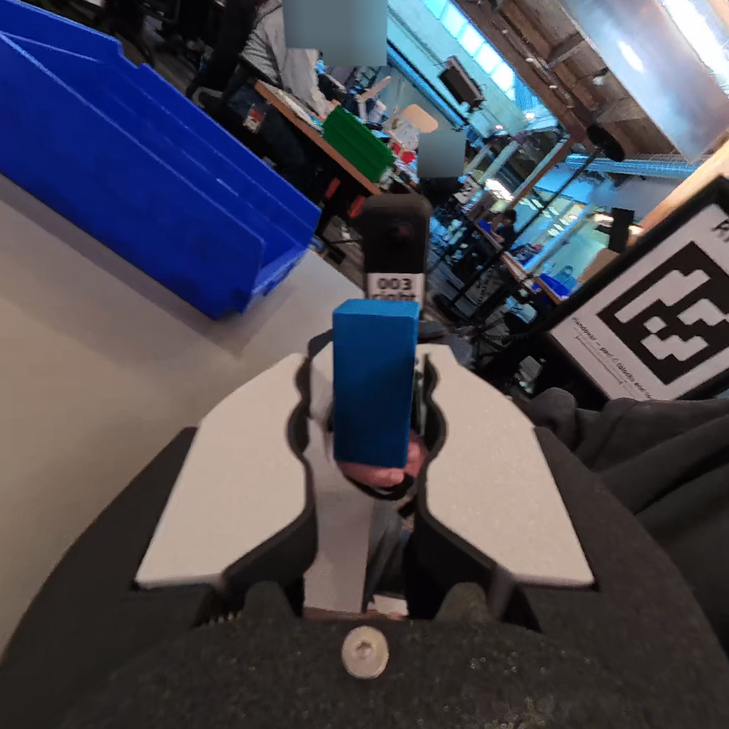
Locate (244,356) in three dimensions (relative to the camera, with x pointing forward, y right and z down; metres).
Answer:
(0.371, -0.114, -0.005)

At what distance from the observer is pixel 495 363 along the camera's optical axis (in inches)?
123.89

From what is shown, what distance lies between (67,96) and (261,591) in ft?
1.249

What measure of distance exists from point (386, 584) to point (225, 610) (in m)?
0.288

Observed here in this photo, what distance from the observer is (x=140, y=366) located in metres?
0.286

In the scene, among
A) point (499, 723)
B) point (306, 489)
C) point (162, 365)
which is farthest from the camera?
point (162, 365)

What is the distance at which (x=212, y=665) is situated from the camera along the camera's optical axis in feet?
0.150

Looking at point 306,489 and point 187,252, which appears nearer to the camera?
point 306,489

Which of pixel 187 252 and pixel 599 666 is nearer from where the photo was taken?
pixel 599 666

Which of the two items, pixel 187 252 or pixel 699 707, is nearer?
pixel 699 707

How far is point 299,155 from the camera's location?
2045mm

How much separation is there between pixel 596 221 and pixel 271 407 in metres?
3.187

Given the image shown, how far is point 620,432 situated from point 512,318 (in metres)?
3.263

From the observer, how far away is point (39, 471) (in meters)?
0.199

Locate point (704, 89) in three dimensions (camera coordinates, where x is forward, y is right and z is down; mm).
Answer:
(3321, 2849, -2279)

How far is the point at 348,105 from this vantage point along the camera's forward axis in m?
2.656

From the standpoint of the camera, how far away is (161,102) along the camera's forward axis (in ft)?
1.552

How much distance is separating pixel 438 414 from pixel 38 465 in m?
0.220

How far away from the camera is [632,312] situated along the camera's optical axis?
1.922ft

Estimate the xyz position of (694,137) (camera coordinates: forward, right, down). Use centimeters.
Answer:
(357.8, 300.0, -203.5)

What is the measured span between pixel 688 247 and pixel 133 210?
0.682 m

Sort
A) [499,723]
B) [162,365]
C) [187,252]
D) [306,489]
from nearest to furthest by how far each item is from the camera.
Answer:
[499,723] → [306,489] → [162,365] → [187,252]

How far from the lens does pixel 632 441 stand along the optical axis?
0.359 m
